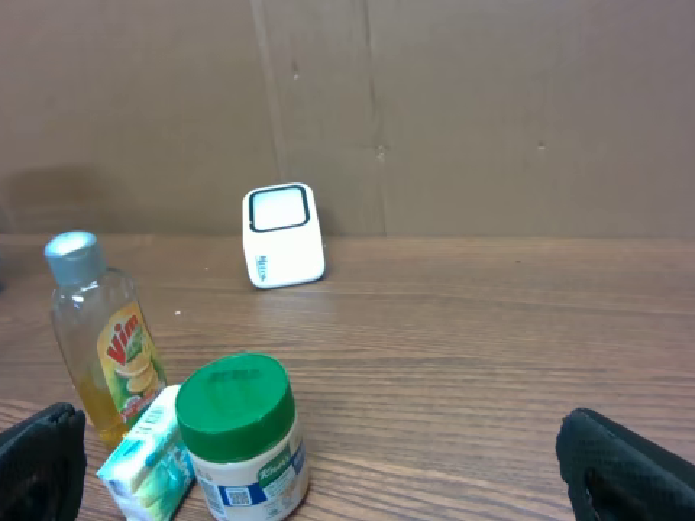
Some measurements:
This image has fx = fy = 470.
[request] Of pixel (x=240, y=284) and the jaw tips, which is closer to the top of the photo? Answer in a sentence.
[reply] Pixel (x=240, y=284) is nearer the top of the photo than the jaw tips.
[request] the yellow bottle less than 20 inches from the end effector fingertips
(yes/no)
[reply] Yes.
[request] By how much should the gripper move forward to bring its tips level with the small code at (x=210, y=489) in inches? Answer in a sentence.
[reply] The small code at (x=210, y=489) is 4.5 inches ahead.
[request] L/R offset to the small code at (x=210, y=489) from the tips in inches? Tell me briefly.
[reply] 2.8 inches left or so.
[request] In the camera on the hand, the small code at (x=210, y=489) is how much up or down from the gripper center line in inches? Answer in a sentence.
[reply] Shift 6.3 inches down to line up.
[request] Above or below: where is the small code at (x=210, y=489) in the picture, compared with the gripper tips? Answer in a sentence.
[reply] In the picture, the small code at (x=210, y=489) is below the gripper tips.
